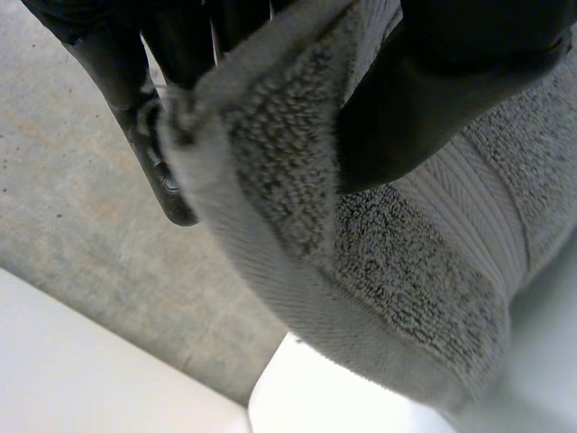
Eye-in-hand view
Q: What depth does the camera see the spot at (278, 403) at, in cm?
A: 56.2 centimeters.
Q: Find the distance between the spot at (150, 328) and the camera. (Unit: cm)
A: Depth: 64.6 centimeters.
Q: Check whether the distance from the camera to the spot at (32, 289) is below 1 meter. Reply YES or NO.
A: YES
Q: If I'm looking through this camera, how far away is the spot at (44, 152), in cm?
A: Maybe 61.2 centimeters.
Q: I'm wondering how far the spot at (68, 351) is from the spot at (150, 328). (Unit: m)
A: About 0.165 meters apart.
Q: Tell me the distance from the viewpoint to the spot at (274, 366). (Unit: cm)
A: 66.2 centimeters or so.
